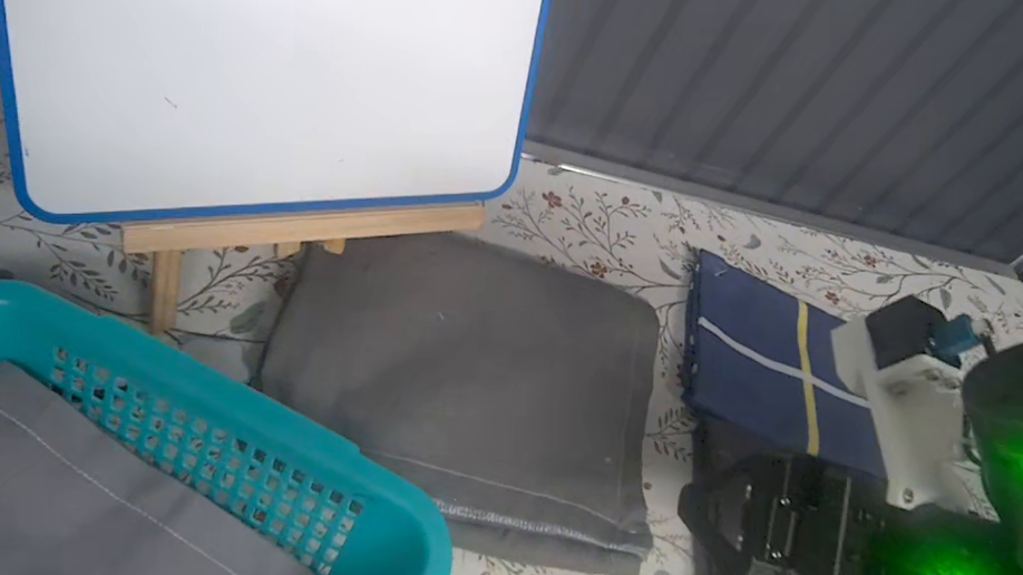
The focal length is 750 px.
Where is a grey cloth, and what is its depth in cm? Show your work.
Pixel: (467, 357)
Edges: (273, 331), (641, 448)
Apparent size = sqrt((641 - 273)^2 + (448 - 331)^2) = 386 px
Real size ≈ 25.7 cm
Depth = focal length * real size / apparent size = 750 * 25.7 / 386 = 49.9 cm
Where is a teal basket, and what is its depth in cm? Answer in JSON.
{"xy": [281, 473], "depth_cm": 37.6}
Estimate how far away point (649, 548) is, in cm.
48.3
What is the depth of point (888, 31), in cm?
66.8
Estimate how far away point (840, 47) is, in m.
0.677
